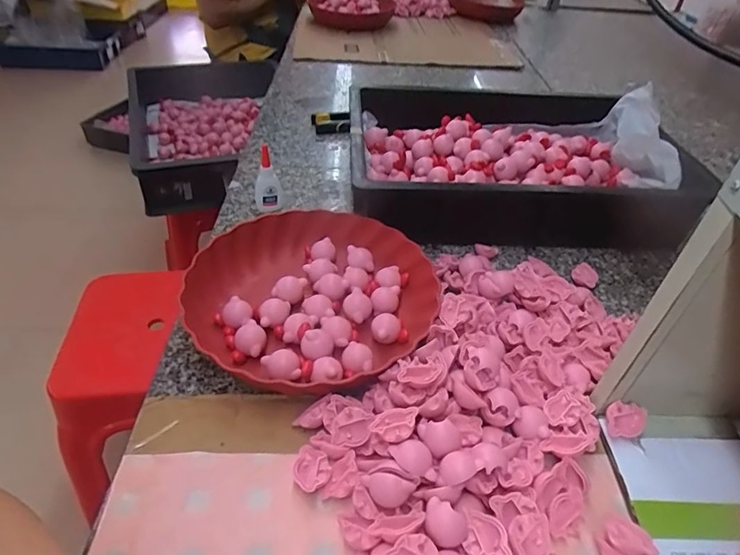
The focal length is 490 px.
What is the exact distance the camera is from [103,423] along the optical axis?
28.66 inches

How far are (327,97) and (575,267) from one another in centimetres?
57.2

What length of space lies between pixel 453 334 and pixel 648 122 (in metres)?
0.471

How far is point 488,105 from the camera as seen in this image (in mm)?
775

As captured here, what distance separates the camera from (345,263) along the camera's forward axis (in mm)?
537

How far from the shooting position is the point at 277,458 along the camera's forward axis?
1.234 ft

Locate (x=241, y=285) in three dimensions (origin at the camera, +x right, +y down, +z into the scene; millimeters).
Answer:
(-136, 8, 517)

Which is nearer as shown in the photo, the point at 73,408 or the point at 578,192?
the point at 578,192

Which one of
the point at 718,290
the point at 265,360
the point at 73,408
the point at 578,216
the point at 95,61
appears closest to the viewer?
the point at 718,290

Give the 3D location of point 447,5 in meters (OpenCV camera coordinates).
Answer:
(0.210, -0.734, 1.324)

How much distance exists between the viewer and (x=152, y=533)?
1.081 feet

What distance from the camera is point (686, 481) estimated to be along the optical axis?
0.370 meters

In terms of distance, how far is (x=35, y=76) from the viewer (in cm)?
185.3

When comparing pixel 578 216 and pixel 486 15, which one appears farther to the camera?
pixel 486 15

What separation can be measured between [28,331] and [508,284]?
158.9 cm

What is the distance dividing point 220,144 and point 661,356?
101.8cm

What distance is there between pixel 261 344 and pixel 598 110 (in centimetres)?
68.9

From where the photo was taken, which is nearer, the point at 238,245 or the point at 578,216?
the point at 238,245

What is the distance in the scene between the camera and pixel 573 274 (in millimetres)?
561

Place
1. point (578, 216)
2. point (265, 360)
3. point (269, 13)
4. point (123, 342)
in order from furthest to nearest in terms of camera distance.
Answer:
point (269, 13)
point (123, 342)
point (578, 216)
point (265, 360)

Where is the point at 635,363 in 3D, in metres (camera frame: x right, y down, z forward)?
(0.201, 0.065, 0.371)

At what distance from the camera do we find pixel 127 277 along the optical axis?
0.884 meters

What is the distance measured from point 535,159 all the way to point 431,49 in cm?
67.7
